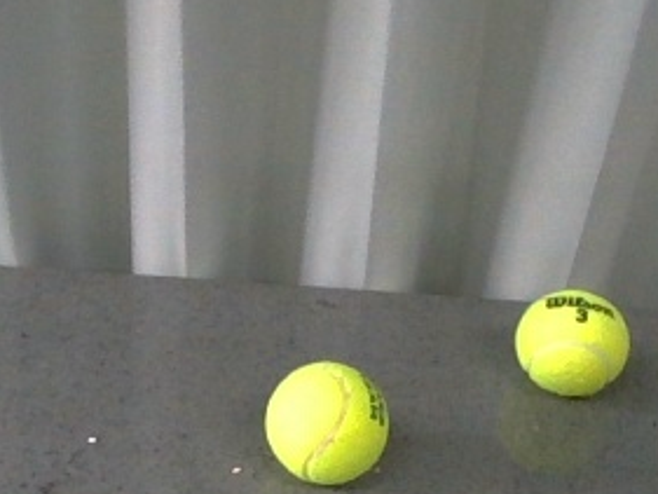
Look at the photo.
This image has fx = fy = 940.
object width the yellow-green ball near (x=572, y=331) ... 6.8 cm.
